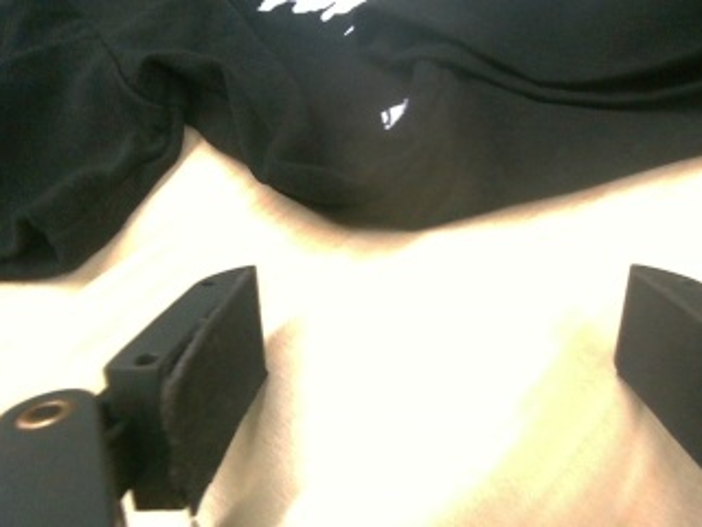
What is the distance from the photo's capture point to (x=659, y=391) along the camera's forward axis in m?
0.075

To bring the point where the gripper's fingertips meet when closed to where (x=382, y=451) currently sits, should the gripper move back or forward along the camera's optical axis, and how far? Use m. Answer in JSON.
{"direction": "back", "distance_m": 0.019}

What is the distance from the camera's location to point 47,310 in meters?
0.116

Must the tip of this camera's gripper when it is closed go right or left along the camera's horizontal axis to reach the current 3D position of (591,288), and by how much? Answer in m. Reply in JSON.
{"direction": "right", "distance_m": 0.038}

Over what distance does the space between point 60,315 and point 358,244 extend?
0.233 feet

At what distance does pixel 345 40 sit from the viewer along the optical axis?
6.63 inches

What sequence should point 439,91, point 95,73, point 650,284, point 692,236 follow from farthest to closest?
point 95,73 → point 439,91 → point 692,236 → point 650,284

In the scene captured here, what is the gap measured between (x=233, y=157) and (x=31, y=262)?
0.056 m

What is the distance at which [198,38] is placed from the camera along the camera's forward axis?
163 millimetres

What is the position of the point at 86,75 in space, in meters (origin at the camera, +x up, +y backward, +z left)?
(0.057, -0.151, 0.080)

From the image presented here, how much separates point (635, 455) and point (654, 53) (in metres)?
0.113

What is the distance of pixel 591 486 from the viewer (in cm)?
8.6

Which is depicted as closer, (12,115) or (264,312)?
(264,312)

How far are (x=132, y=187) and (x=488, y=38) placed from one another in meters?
0.110

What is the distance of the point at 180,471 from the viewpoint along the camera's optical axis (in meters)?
0.065

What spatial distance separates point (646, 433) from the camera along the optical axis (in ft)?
0.295

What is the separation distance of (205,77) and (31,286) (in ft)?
0.223

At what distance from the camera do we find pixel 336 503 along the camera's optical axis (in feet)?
0.287

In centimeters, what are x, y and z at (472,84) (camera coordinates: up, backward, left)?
(5.1, -13.1, -3.5)

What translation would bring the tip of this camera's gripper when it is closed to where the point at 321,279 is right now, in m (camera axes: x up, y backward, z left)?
(0.003, -0.004, 0.027)

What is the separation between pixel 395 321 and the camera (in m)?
0.108

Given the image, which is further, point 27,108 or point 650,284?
point 27,108

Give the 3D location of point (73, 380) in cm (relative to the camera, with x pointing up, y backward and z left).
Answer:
(-2.5, -10.5, 5.8)

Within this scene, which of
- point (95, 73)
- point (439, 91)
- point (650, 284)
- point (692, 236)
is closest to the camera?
point (650, 284)

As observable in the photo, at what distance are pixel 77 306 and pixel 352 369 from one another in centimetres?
6.6

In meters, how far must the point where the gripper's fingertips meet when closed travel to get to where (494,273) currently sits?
0.016

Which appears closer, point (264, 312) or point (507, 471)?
point (507, 471)
